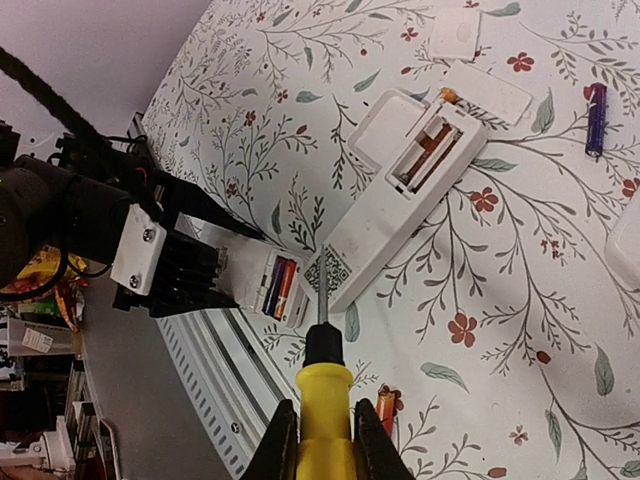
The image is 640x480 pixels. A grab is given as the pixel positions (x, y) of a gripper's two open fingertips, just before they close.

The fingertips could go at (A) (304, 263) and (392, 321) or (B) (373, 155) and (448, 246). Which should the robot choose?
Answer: B

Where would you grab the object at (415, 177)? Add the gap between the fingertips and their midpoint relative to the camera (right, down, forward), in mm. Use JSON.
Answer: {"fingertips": [[364, 170], [452, 238]], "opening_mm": 77, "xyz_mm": [51, -23, 203]}

